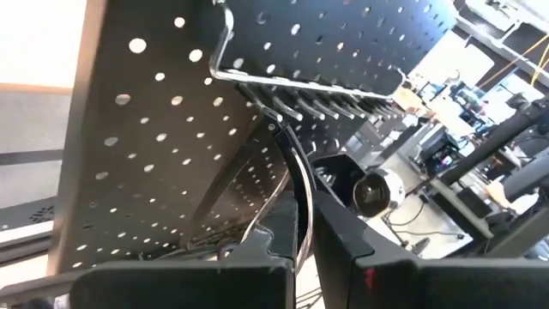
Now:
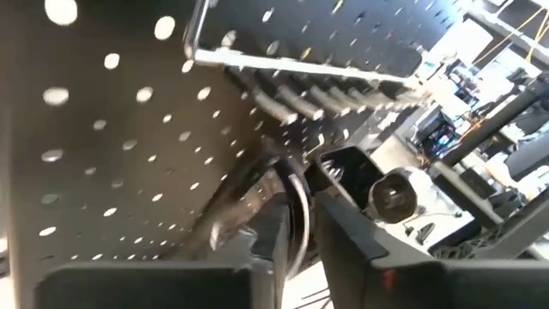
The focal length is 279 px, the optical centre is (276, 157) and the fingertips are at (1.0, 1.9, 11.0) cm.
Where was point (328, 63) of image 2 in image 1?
[316, 82]
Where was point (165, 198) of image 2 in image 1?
[179, 187]
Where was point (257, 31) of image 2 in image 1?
[260, 58]
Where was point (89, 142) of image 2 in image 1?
[135, 134]
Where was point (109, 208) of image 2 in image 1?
[139, 190]
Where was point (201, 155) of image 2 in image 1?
[211, 152]
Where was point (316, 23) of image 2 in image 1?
[305, 51]
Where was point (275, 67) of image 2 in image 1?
[274, 83]
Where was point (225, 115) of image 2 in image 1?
[233, 119]
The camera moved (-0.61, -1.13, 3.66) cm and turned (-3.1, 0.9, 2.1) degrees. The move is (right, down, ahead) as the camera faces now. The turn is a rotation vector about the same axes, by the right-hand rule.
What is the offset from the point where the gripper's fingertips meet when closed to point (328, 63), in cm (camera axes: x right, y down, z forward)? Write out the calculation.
Same point in image 1: (316, 82)
Lens distortion: small
Corrected for the turn = (316, 82) rotated by (3.1, -0.9, -2.1) degrees = (309, 64)
Disparity in x = 309 - 328 = -19 px
Pixels from centre = 309 - 276 = 33 px
Depth = (focal length × move right - pixels from centre × move ahead) / disparity = (279 × (-0.61) - 33 × 3.66) / (-19) = (-170.19 - 120.78) / (-19) = -290.97 / (-19) = 15.3 cm
Right of the camera = (x - centre x) × depth / focal length = (328 - 276) × 15.3 / 279 = 2.9 cm
Down from the camera = (y - centre y) × depth / focal length = (63 - 157) × 15.3 / 279 = -5.2 cm
From the fingertips = (right, down, depth) - fingertips = (2.9, -5.2, 15.3) - (1.0, 1.9, 11.0) = (1.9, -7.1, 4.3) cm
Between the fingers? no
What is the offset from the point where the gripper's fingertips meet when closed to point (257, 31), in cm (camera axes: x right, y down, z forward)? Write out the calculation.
Same point in image 1: (260, 58)
Lens distortion: small
Corrected for the turn = (260, 58) rotated by (3.1, -0.9, -2.1) degrees = (251, 41)
Disparity in y = 41 - 31 = 10 px
Pixels from centre = 41 - 157 = -116 px
Depth = (focal length × move down - pixels from centre × move ahead) / disparity = (279 × (-1.13) - (-116) × 3.66) / 10 = (-315.27 - (-424.56)) / 10 = 109.29 / 10 = 10.9 cm
Right of the camera = (x - centre x) × depth / focal length = (257 - 276) × 10.9 / 279 = -0.7 cm
Down from the camera = (y - centre y) × depth / focal length = (31 - 157) × 10.9 / 279 = -4.9 cm
From the fingertips = (right, down, depth) - fingertips = (-0.7, -4.9, 10.9) - (1.0, 1.9, 11.0) = (-1.7, -6.8, -0.1) cm
Between the fingers? no
